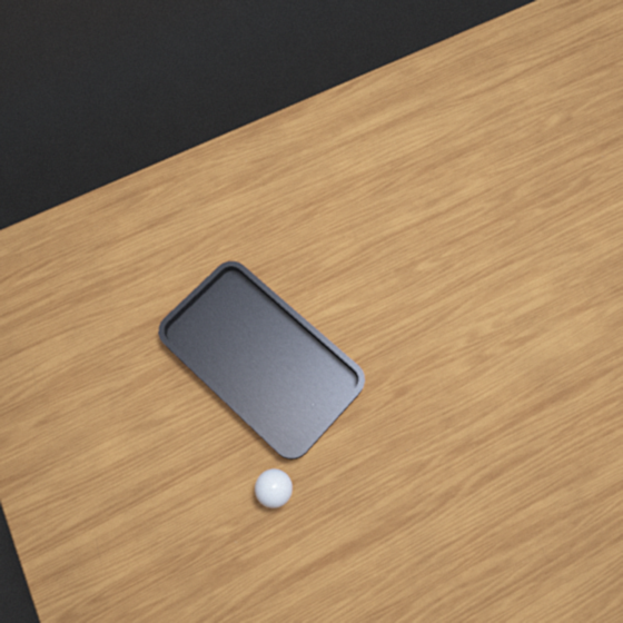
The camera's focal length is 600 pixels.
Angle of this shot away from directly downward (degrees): 19 degrees
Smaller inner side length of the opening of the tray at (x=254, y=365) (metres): 0.127 m
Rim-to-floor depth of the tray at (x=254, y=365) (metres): 0.017 m
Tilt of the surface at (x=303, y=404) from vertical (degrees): 90 degrees
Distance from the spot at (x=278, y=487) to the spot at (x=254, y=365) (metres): 0.156 m
